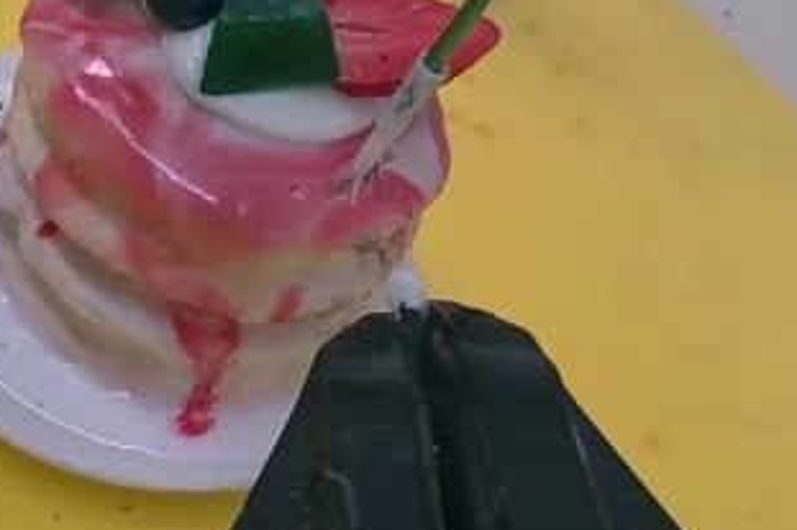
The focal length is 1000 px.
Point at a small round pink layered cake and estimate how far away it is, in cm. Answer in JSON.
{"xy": [196, 241], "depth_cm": 16.4}
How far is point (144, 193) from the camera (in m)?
0.162
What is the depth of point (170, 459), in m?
0.187
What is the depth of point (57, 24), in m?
0.171
